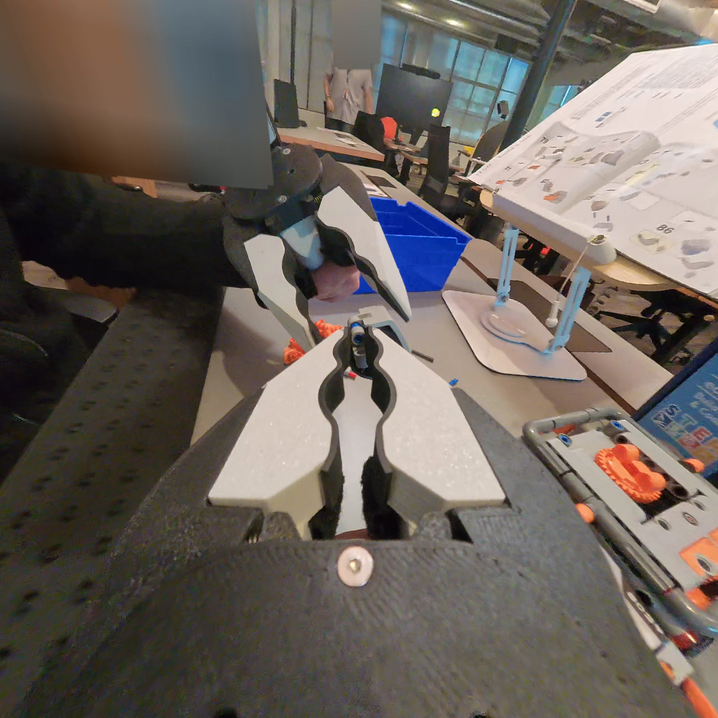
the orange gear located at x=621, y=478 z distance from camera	15 centimeters
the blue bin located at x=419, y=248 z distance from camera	47 centimeters
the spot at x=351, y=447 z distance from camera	27 centimeters
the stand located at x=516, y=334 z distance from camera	47 centimeters
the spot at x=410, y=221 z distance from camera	63 centimeters
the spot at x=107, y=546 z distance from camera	17 centimeters
